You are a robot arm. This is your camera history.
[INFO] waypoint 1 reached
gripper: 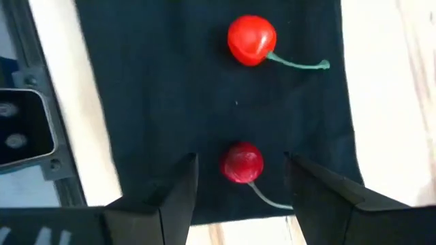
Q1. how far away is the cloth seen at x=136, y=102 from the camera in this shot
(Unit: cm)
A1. That's 13.3 centimetres.

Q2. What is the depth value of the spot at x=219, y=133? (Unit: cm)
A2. Roughly 12.3 centimetres from the viewpoint.

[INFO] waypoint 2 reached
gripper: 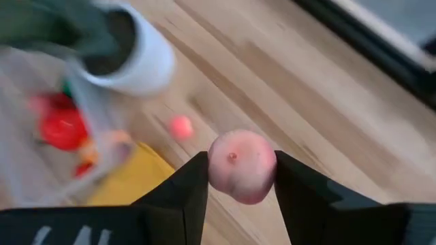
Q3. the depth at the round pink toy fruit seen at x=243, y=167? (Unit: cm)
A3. Maybe 9.3 centimetres.

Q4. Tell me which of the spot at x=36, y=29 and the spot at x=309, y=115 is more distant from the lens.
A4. My answer is the spot at x=309, y=115.

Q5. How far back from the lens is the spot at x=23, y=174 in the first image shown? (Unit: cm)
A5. Its depth is about 16.0 centimetres.

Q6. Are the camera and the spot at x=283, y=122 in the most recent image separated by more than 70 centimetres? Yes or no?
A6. no

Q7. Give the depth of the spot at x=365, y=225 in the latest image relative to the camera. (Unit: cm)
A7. Maybe 4.6 centimetres.

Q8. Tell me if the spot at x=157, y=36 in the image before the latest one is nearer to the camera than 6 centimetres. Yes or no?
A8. no

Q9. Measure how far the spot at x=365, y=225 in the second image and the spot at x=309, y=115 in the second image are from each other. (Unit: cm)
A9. It comes to 23.1 centimetres.

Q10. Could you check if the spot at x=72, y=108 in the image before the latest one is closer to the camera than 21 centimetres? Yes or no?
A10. yes

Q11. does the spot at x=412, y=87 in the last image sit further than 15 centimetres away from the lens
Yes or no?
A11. yes

